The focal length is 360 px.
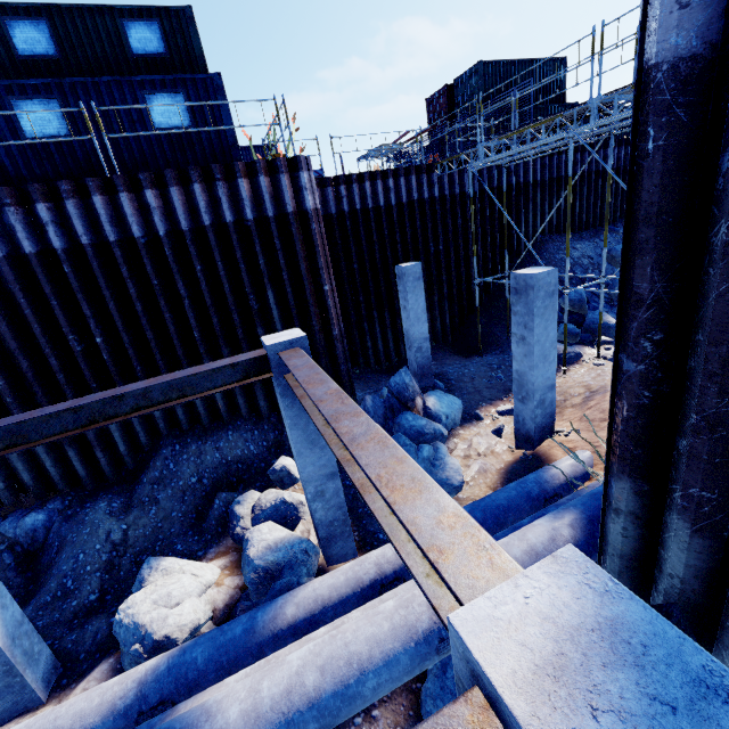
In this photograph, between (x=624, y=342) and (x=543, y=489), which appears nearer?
(x=624, y=342)

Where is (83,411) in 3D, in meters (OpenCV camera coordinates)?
(-3.68, 0.62, 4.78)

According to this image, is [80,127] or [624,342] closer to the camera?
[624,342]

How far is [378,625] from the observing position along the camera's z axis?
3.71 metres

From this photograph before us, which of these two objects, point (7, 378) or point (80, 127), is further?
point (80, 127)

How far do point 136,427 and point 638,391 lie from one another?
33.3 ft

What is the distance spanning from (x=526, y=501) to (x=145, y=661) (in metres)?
6.41

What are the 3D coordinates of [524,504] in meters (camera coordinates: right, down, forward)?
(2.77, 2.42, 6.32)

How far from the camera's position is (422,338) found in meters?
12.1

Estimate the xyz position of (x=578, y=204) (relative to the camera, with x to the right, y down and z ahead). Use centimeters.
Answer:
(1048, -786, 1789)

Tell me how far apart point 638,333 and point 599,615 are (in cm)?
233

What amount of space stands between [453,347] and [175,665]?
48.1 ft

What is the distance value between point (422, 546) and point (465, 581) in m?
0.26

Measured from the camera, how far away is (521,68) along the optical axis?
20359mm

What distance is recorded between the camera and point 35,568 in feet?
25.3

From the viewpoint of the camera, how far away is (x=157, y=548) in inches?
306

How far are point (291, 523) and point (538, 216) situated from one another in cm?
1710

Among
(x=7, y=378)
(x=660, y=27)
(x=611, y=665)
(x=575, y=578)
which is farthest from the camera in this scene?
(x=7, y=378)

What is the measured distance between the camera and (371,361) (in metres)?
15.8

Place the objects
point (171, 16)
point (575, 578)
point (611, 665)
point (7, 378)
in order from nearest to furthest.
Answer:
point (611, 665) < point (575, 578) < point (7, 378) < point (171, 16)

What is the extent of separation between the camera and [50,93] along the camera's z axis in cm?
877

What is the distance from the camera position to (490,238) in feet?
54.5

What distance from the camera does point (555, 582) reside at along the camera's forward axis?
1.36 metres
